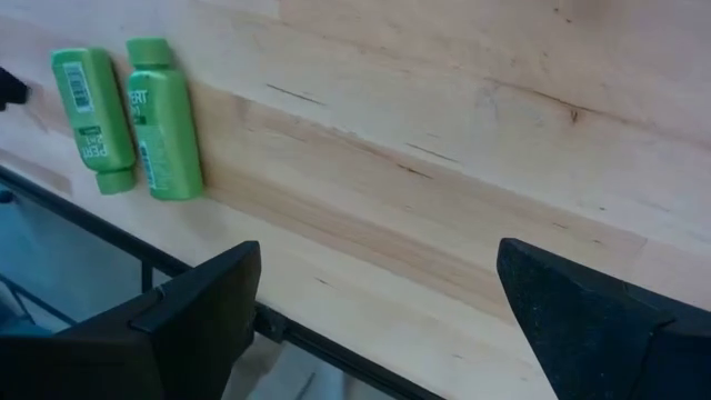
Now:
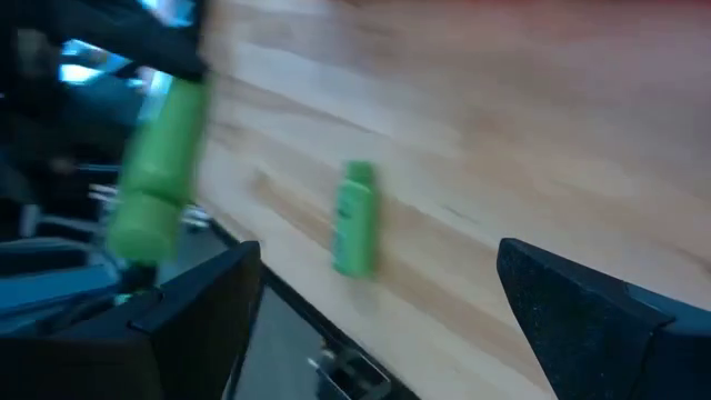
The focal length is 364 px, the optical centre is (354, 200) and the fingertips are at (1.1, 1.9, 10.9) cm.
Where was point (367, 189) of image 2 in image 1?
[167, 78]
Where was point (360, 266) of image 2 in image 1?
[191, 186]
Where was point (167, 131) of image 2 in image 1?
out of view
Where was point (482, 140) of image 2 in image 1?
out of view
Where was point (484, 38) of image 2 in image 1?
out of view
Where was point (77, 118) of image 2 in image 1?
out of view
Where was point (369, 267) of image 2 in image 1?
[202, 185]
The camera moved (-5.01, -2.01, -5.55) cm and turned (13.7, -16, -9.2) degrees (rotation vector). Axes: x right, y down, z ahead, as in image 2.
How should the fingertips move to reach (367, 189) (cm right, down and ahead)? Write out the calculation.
Match in image 1: (167, 78)
Lens distortion: small
Without the rotation = (167, 78) rotated by (-13.7, 16, 9.2) degrees = (300, 159)
Parallax in x = 300 − 367 = -67 px
Pixels from centre = 300 − 354 = -54 px
Depth = (focal length × move right − pixels from centre × move ahead) / parallax = (364 × (-5.01) − (-54) × (-5.55)) / (-67) = (-1823.64 − 299.7) / (-67) = -2123.34 / (-67) = 31.7 cm
Right of the camera = (x − centre x) × depth / focal length = (367 − 354) × 31.7 / 364 = 1.1 cm
Down from the camera = (y − centre y) × depth / focal length = (189 − 200) × 31.7 / 364 = -1.0 cm
From the fingertips = (right, down, depth) − fingertips = (1.1, -1.0, 31.7) − (1.1, 1.9, 10.9) = (0.0, -2.9, 20.8) cm
Between the fingers? no
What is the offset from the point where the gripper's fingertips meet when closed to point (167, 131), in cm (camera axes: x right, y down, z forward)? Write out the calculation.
Match in image 1: out of view, so can't triangulate
Depth by eye ≈ 13.9 cm
Right of the camera = (x − centre x) × depth / focal length = (167 − 354) × 13.9 / 364 = -7.1 cm
Down from the camera = (y − centre y) × depth / focal length = (131 − 200) × 13.9 / 364 = -2.6 cm
From the fingertips = (right, down, depth) − fingertips = (-7.1, -2.6, 13.9) − (1.1, 1.9, 10.9) = (-8.2, -4.5, 3.0) cm
Between the fingers? no
